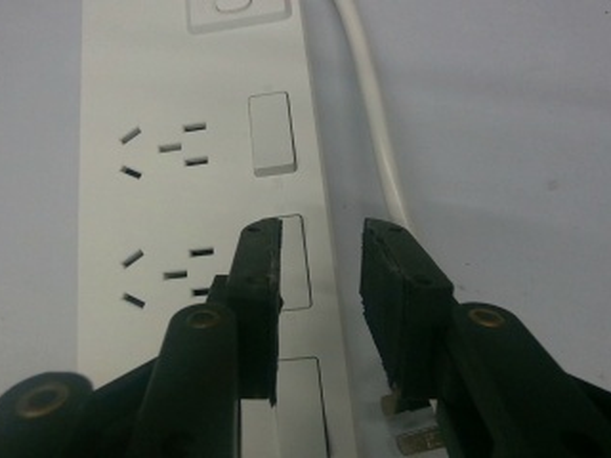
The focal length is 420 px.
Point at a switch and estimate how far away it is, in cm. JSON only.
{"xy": [270, 119], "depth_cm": 14.0}
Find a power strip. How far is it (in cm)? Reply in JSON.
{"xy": [203, 161], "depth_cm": 14.1}
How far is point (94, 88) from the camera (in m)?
0.15
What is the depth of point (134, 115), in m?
0.15
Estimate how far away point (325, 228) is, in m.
0.13
